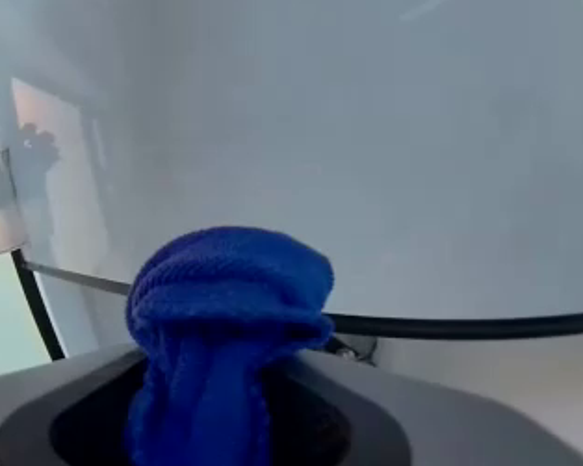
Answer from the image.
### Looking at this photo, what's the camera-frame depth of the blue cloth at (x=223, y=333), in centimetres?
6.1 centimetres

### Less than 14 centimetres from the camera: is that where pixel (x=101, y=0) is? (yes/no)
no

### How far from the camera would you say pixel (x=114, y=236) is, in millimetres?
303 millimetres

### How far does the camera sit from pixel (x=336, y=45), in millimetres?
180 millimetres

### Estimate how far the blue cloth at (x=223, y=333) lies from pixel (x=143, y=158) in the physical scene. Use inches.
10.0 inches

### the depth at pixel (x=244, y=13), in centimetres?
18.2 centimetres

